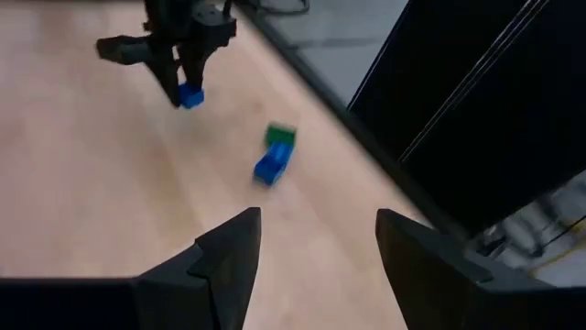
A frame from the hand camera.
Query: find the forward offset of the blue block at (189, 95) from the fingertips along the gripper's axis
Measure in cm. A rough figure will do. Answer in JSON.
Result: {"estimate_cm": 33}
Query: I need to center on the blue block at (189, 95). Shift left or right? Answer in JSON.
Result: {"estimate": "left"}
